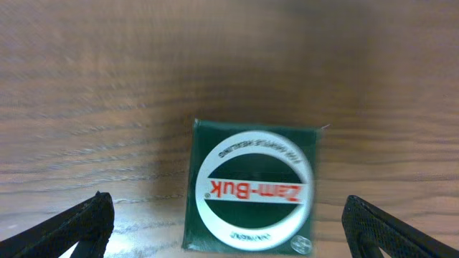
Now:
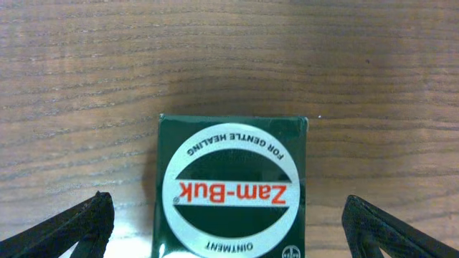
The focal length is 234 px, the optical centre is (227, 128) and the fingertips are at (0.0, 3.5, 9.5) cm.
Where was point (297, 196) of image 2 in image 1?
[309, 195]
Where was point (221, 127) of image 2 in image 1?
[249, 134]
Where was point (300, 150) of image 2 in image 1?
[314, 156]
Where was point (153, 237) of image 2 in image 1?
[184, 226]
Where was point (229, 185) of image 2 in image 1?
[253, 184]
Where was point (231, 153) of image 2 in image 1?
[255, 156]
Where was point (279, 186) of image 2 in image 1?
[295, 186]
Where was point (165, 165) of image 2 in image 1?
[198, 165]
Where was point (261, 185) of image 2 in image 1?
[280, 185]
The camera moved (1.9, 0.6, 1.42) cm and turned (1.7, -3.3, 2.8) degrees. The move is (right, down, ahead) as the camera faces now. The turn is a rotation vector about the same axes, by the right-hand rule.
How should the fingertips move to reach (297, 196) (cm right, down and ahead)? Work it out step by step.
Same point in image 1: (309, 195)
Lens distortion: small
Corrected for the turn = (309, 195) rotated by (-1.7, 3.3, -2.8) degrees = (329, 200)
Shift in x = 329 - 297 = 32 px
Pixels from centre = 329 - 227 = 102 px
Depth = (focal length * move right - pixels from centre * move ahead) / shift = (234 * 1.9 - 102 * 1.42) / 32 = (444.6 - 144.84) / 32 = 299.76 / 32 = 9.4 cm
Right of the camera = (x - centre x) * depth / focal length = (297 - 227) * 9.4 / 234 = 2.8 cm
Down from the camera = (y - centre y) * depth / focal length = (196 - 128) * 9.4 / 234 = 2.7 cm
From the fingertips = (right, down, depth) - fingertips = (2.8, 2.7, 9.4) - (0.0, 3.5, 9.5) = (2.8, -0.8, -0.1) cm
If I closed now, would that point be between the fingertips? maybe
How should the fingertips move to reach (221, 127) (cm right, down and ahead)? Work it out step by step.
Same point in image 1: (249, 134)
Lens distortion: small
Corrected for the turn = (249, 134) rotated by (-1.7, 3.3, -2.8) degrees = (263, 140)
Shift in x = 263 - 221 = 42 px
Pixels from centre = 263 - 227 = 36 px
Depth = (focal length * move right - pixels from centre * move ahead) / shift = (234 * 1.9 - 36 * 1.42) / 42 = (444.6 - 51.12) / 42 = 393.48 / 42 = 9.4 cm
Right of the camera = (x - centre x) * depth / focal length = (221 - 227) * 9.4 / 234 = -0.2 cm
Down from the camera = (y - centre y) * depth / focal length = (127 - 128) * 9.4 / 234 = 0.0 cm
From the fingertips = (right, down, depth) - fingertips = (-0.2, 0.0, 9.4) - (0.0, 3.5, 9.5) = (-0.2, -3.5, -0.1) cm
If I closed now, would that point be between the fingertips? no
